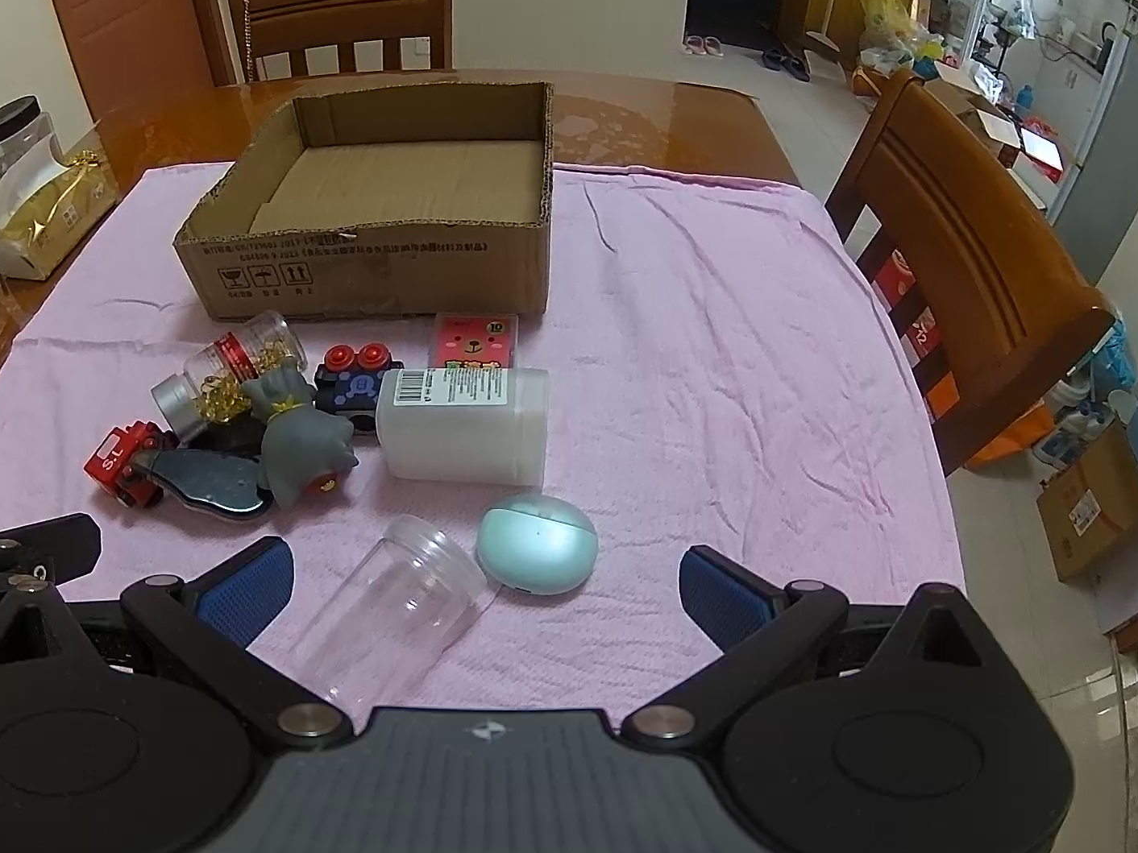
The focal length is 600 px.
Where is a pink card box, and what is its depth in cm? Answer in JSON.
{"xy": [477, 339], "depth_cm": 38.2}
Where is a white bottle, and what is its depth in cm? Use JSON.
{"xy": [465, 424], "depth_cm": 28.5}
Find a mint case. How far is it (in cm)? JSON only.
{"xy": [537, 544], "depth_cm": 28.0}
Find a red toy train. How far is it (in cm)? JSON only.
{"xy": [122, 464], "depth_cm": 30.7}
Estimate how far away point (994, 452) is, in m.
1.099
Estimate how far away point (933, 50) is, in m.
2.269
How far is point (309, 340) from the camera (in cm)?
39.9
